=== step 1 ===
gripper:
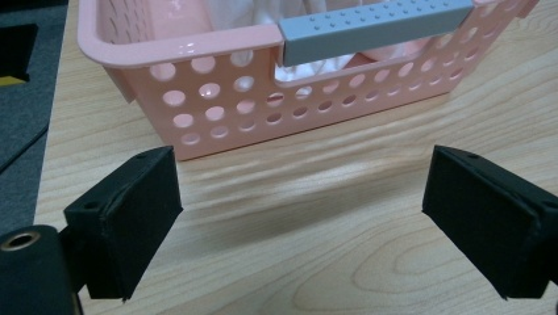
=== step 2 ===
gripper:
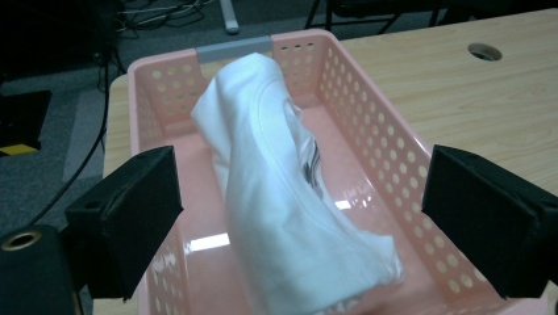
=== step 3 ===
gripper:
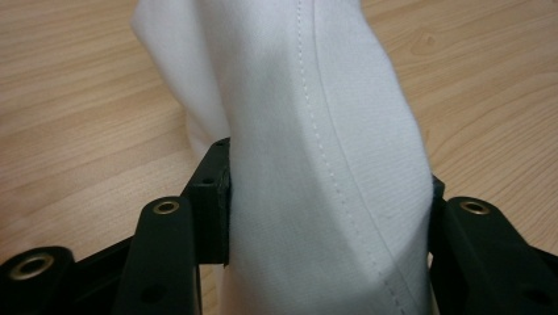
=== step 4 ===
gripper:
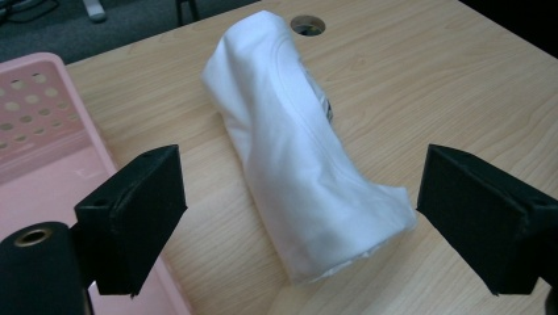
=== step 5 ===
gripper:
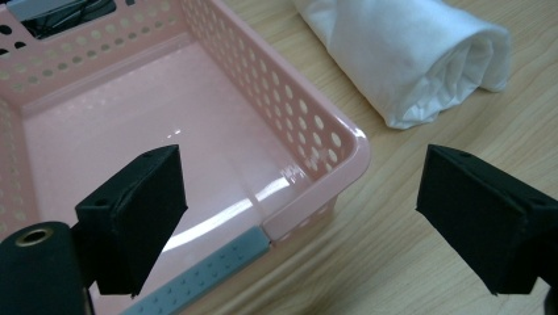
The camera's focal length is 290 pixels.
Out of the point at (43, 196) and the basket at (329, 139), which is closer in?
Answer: Should be the basket at (329, 139).
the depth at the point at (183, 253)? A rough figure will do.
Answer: 20 centimeters from the camera.
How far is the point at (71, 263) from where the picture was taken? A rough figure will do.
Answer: That's 5 centimeters.
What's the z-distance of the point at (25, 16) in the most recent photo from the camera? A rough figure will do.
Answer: That's 25 centimeters.
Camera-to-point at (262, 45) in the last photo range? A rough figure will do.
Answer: Approximately 18 centimeters.
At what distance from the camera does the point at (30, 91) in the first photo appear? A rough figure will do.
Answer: That's 102 centimeters.
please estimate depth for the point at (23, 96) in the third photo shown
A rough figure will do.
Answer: Maybe 16 centimeters.
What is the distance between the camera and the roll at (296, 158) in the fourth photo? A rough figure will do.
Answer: Estimated at 18 centimeters.
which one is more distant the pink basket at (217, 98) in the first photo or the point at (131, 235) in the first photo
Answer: That's the pink basket at (217, 98) in the first photo.
